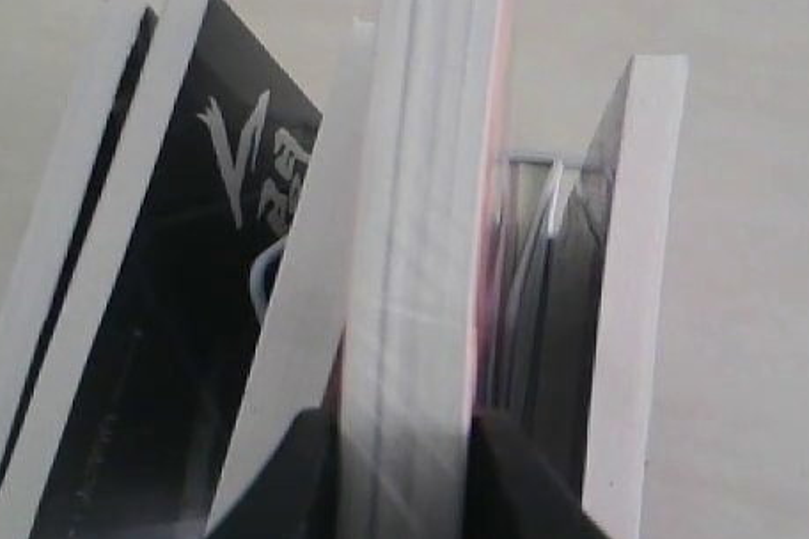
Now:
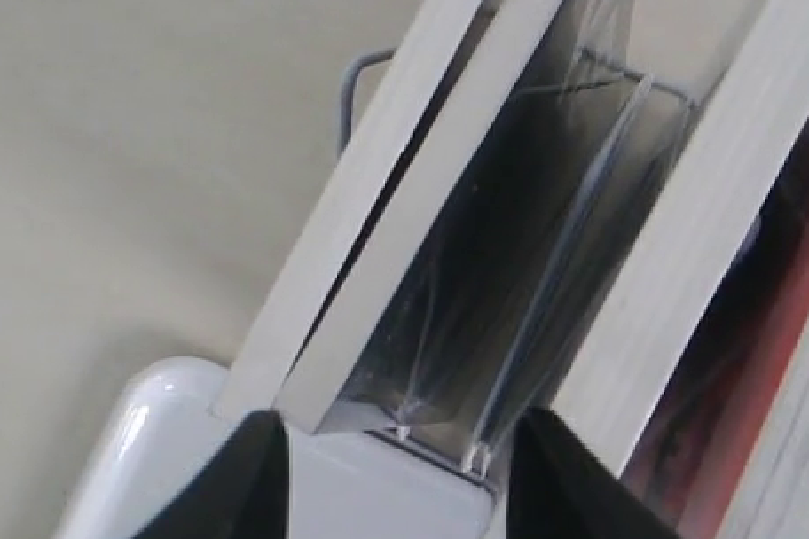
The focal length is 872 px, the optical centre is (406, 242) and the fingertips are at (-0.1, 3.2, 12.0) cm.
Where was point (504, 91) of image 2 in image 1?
[116, 269]
